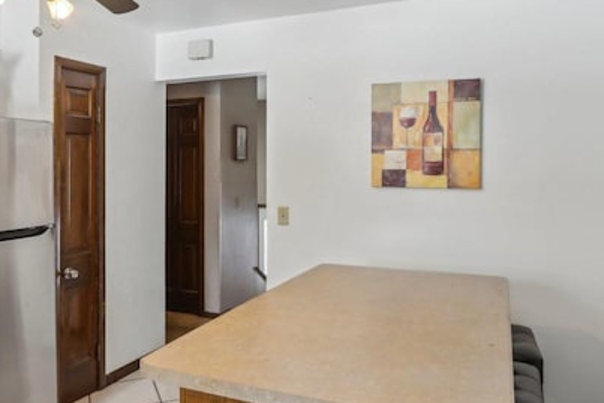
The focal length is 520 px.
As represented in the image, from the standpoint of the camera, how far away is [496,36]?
2.81 meters

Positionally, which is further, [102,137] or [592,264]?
[102,137]

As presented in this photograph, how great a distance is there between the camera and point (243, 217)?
5106mm

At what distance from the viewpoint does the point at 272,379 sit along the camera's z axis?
4.25 ft

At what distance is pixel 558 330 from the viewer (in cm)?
277

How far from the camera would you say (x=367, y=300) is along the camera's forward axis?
2.11 metres

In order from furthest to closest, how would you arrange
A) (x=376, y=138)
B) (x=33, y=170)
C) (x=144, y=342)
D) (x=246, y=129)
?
(x=246, y=129) → (x=144, y=342) → (x=376, y=138) → (x=33, y=170)

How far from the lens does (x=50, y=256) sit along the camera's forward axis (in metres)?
2.69

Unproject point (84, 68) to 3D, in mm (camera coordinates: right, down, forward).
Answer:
(-1332, -817, 3093)

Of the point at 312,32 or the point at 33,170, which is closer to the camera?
the point at 33,170

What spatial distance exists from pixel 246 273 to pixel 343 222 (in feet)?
7.24

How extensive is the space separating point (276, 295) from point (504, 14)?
194cm

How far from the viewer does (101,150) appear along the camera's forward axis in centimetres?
328

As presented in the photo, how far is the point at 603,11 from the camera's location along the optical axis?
2599 mm

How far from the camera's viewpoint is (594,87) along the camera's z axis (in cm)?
264

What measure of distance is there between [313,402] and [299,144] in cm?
227

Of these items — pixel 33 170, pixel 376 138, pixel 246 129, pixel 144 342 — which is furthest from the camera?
pixel 246 129

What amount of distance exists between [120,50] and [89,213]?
1102 millimetres

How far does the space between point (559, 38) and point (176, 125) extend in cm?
333

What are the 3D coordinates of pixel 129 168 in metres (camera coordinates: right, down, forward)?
(-1.19, -0.23, 3.53)

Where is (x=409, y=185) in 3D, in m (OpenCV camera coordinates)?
(0.61, -0.10, 3.01)

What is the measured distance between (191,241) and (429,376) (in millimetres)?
3736

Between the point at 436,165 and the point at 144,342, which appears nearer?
the point at 436,165
